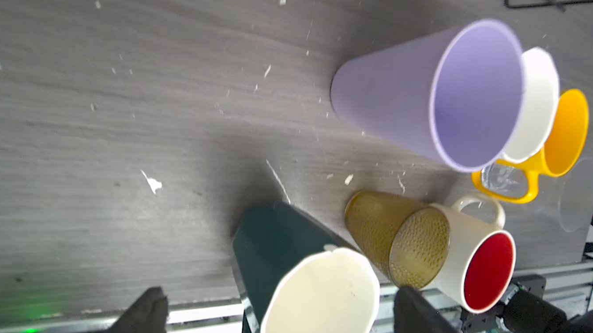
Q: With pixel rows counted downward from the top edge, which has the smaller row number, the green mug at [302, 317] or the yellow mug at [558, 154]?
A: The yellow mug.
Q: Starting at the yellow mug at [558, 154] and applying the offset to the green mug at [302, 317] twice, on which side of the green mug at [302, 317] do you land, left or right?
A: Left.
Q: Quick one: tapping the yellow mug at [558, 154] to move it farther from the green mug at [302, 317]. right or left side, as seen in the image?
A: Left.
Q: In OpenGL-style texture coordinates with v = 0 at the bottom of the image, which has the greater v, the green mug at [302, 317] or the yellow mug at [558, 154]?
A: The yellow mug.
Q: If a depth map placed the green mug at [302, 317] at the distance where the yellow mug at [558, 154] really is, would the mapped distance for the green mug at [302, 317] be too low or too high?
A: Too high.
